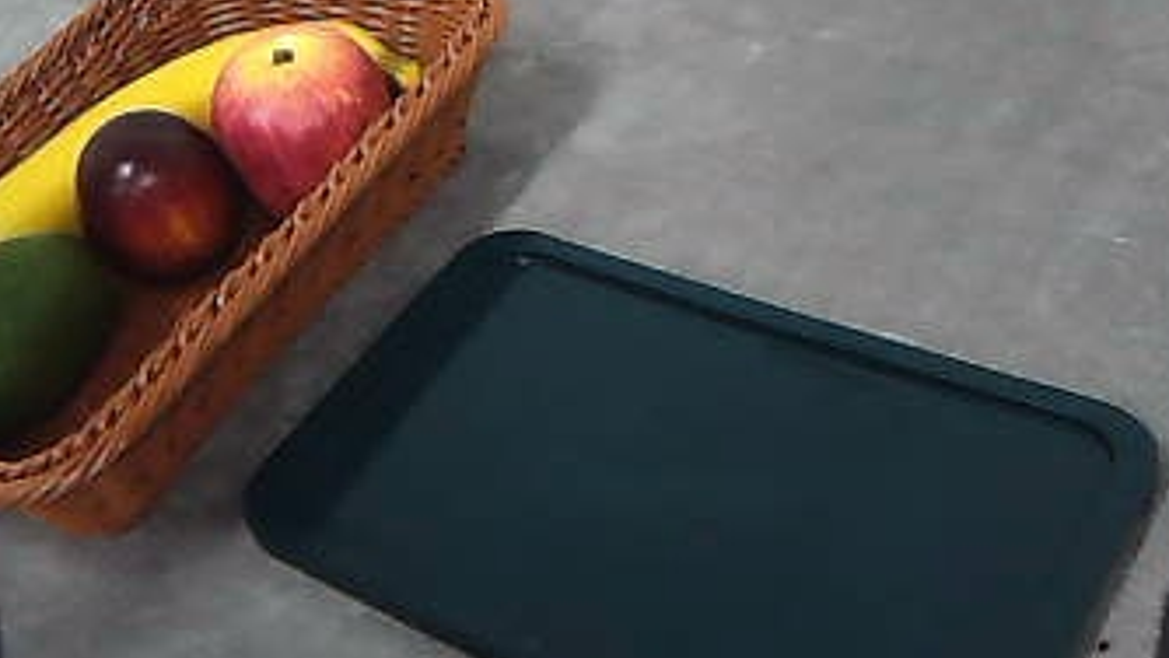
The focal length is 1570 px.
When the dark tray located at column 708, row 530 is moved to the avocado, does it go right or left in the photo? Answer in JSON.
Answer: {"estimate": "left"}
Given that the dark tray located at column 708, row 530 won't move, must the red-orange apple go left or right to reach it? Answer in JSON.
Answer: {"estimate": "right"}
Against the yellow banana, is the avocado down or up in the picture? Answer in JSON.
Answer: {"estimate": "down"}
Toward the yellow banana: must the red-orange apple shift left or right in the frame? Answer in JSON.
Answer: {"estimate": "left"}
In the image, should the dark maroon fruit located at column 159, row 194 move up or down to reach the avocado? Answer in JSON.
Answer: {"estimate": "down"}
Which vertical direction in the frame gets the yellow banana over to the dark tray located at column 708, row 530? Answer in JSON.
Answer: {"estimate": "down"}
